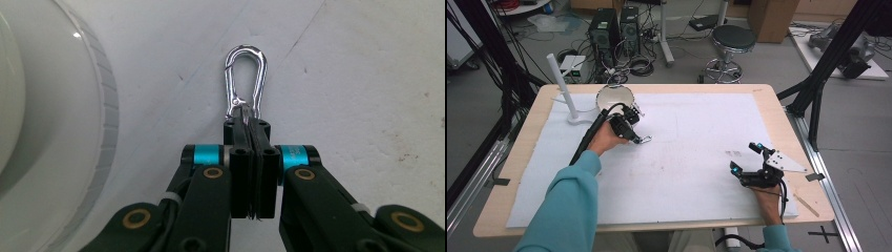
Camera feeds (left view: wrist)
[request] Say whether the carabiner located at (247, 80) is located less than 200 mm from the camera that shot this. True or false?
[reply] true
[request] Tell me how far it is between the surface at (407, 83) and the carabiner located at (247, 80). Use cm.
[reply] 9.5 cm
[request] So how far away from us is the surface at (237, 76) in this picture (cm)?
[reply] 12.6 cm
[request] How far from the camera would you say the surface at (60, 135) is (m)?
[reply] 0.105 m
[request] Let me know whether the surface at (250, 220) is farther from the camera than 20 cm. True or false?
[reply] false
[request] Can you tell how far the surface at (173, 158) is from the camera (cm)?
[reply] 12.0 cm
